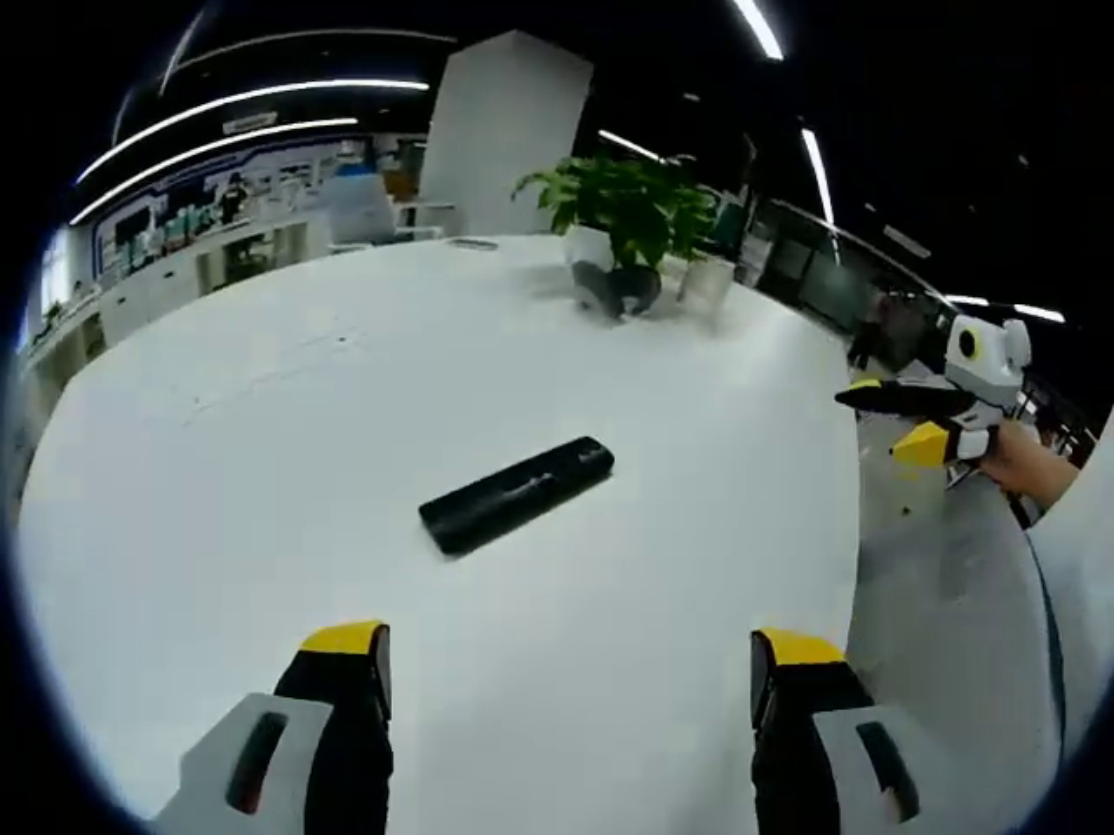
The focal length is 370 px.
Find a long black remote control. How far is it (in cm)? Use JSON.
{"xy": [474, 514], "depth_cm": 22.3}
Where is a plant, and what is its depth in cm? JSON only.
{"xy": [648, 204], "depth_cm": 51.5}
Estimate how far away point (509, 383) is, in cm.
36.9
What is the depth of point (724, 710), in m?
0.161
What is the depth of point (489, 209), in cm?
216.7
